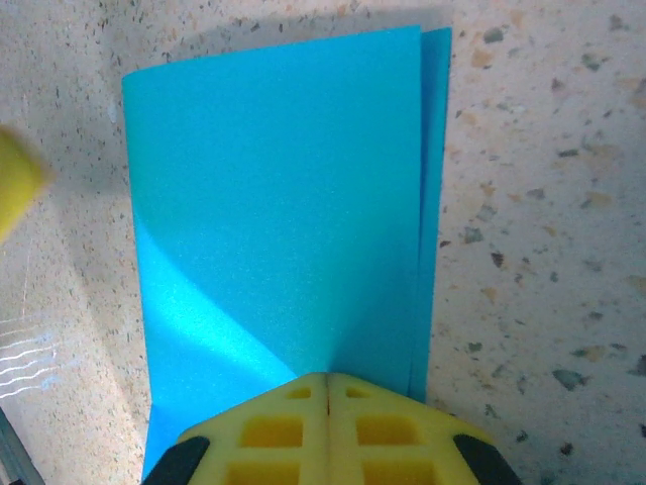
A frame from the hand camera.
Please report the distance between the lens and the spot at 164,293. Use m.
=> 0.118 m.
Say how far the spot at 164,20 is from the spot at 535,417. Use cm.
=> 14.3 cm.
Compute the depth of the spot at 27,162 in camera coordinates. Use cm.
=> 9.1 cm.
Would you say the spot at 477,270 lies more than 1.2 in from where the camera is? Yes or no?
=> Yes.
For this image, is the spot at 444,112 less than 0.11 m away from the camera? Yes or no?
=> Yes.
